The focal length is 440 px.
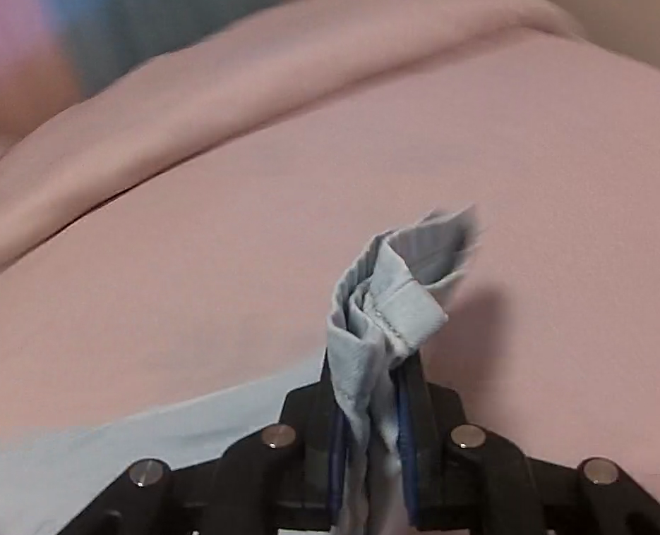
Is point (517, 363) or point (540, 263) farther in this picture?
point (540, 263)

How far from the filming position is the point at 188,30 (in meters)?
1.22

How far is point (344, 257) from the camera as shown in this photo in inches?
13.49

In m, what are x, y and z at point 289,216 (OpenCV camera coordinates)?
(-0.040, -0.050, 0.423)

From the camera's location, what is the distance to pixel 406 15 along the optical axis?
2.094 ft

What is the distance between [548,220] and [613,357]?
0.12 meters

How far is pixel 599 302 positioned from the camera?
0.22 meters

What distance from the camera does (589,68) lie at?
0.47 m

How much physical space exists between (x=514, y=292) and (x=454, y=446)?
0.655ft

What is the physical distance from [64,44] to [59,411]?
56.42 inches

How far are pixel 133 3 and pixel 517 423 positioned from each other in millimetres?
1536

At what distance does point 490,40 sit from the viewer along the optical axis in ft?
2.00

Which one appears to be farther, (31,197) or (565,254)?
(31,197)

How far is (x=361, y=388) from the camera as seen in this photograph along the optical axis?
10.4 cm

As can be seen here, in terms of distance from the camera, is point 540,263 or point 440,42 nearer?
point 540,263

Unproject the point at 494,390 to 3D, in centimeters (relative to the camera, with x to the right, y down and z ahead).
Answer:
(8.6, 6.6, 21.2)

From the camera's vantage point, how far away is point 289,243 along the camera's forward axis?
0.38m
